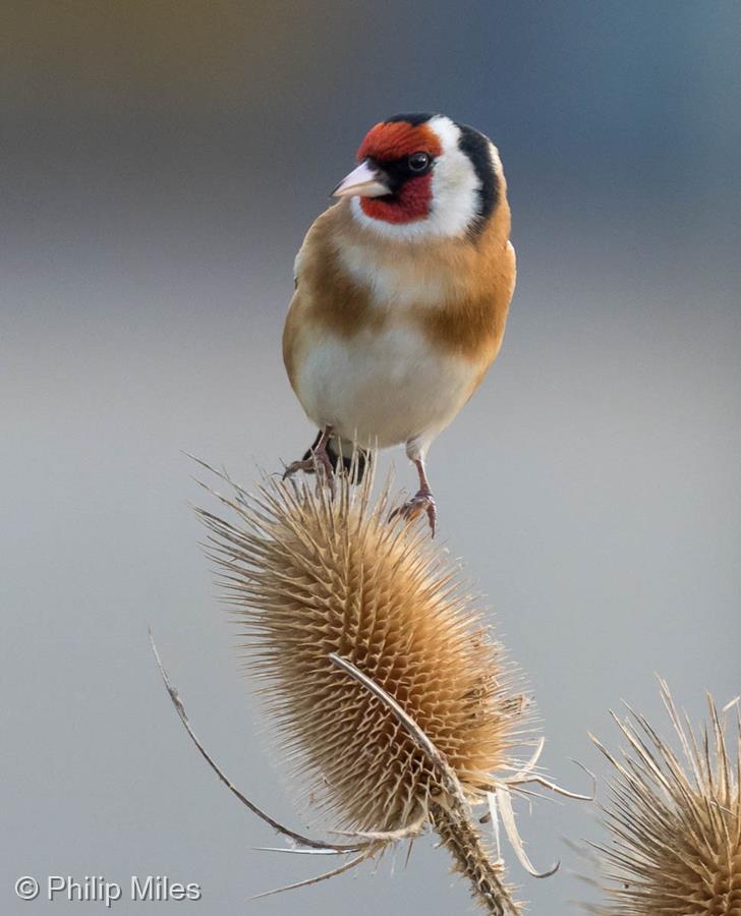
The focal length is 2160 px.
1. Compare the depth of the spot at pixel x=300, y=584 and the bird. Which is farther?
bird
2. Between the spot at pixel x=318, y=654 and the bird at x=399, y=296, what's the distance (mm)? Just the number.
116
3. What distance is there between the spot at pixel x=382, y=597 and the spot at pixel x=300, y=584 (mm)? Just the number.
15
4. I'm checking: the spot at pixel x=409, y=242 further than 300 mm from the camera?
Yep
